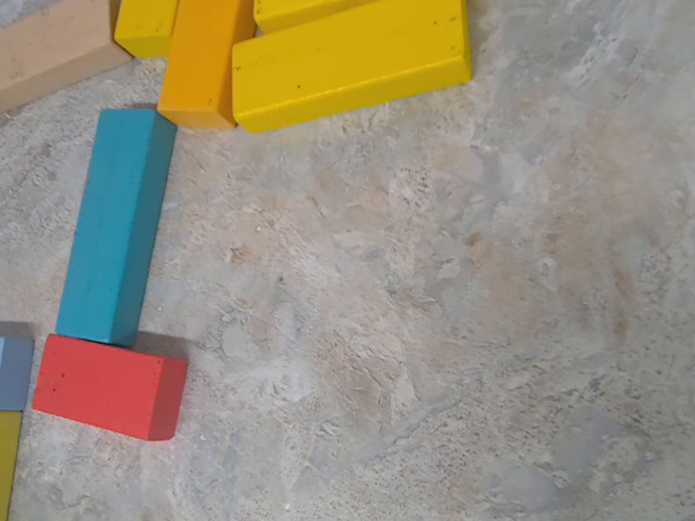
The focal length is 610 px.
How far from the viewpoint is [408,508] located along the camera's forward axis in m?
0.20

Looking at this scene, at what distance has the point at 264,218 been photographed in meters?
0.25

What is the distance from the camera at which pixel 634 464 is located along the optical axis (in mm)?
172

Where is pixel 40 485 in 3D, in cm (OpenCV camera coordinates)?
(-13.0, 9.1, 26.3)

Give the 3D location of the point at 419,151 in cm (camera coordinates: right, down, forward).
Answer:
(2.7, -3.5, 22.4)

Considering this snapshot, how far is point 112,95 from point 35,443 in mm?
148

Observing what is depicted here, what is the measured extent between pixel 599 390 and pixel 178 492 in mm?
160

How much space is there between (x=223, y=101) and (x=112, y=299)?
0.278 feet

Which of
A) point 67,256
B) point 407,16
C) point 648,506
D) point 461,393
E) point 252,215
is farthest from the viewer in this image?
point 67,256

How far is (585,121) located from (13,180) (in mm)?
261

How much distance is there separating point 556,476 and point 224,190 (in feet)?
0.54

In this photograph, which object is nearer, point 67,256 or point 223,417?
point 223,417

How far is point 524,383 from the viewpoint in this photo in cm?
19.1

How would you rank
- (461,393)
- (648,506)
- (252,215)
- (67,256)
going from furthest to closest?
(67,256) > (252,215) > (461,393) > (648,506)

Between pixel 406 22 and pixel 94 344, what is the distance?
0.16 metres

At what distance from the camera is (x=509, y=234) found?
0.20 metres

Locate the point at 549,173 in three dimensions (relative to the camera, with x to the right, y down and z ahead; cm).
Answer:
(6.8, -2.6, 20.3)

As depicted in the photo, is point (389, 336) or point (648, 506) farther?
point (389, 336)

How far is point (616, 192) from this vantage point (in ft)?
0.63

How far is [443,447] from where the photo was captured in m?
0.20

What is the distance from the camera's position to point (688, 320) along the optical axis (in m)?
0.17

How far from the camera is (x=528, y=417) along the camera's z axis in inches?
7.39
